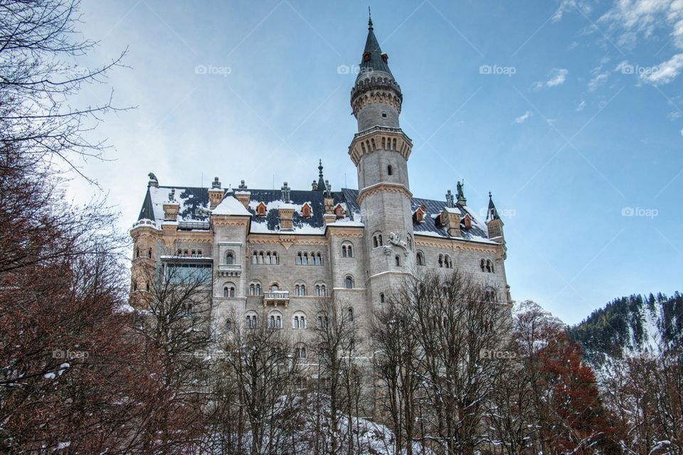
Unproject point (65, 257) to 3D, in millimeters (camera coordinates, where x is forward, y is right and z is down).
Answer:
(12586, -5568, 596)

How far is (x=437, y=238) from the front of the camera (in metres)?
66.3

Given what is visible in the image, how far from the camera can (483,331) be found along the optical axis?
1475 inches

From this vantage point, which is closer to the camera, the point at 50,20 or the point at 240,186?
the point at 50,20

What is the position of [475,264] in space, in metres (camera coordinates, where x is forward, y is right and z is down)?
(67.69, 14.57, 4.06)

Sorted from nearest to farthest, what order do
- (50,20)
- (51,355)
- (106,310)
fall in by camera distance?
(50,20) < (51,355) < (106,310)

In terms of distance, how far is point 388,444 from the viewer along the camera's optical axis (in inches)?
1649

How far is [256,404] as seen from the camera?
37.2m

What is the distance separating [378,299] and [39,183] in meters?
47.2

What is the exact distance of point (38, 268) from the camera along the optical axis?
13.1 metres

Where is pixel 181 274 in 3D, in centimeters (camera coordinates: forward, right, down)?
(5719, -1472, 428)

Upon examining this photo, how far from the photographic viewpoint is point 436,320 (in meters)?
39.0

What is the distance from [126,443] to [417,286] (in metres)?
31.8

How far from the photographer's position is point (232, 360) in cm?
4294

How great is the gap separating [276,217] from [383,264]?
13865 millimetres

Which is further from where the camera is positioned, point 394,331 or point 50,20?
point 394,331

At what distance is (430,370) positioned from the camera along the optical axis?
33.2 meters

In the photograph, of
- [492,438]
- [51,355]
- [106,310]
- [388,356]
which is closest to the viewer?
[51,355]

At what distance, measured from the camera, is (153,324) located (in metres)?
39.4

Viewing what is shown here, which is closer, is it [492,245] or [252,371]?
[252,371]

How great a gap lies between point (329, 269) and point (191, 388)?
93.3 ft

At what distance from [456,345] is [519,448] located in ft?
23.4

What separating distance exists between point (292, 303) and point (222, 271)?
25.1 feet
